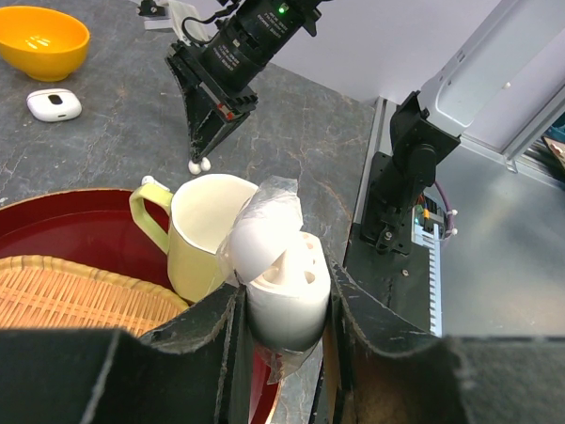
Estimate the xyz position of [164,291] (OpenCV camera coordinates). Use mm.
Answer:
(-102, 70, 322)

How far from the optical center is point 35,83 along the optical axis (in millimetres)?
490

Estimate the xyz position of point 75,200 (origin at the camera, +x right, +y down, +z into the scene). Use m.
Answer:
(-0.205, -0.011, 0.369)

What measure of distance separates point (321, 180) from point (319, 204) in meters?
0.049

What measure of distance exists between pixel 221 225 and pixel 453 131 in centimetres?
28.0

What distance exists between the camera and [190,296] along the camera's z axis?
0.316 m

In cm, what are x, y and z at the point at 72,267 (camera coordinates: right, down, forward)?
(-17.7, 4.7, 31.4)

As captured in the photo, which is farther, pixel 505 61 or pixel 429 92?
pixel 429 92

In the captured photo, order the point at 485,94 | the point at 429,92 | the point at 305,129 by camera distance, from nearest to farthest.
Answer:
the point at 485,94
the point at 429,92
the point at 305,129

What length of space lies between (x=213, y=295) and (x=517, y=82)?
76.3 centimetres

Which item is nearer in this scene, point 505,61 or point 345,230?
point 505,61

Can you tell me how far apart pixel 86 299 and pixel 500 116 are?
2.499 ft

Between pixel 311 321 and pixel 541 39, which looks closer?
pixel 311 321

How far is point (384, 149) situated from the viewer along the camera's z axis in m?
0.628

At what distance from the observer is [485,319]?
0.442m

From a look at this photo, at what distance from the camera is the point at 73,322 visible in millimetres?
297

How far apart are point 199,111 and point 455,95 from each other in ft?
0.921

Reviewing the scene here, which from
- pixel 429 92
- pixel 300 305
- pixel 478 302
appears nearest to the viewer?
pixel 300 305

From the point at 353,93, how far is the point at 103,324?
641 mm

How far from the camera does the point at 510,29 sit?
0.332 meters

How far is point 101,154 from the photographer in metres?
0.443

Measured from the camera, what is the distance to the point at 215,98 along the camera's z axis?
39.0cm

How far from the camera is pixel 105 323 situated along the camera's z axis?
0.304m
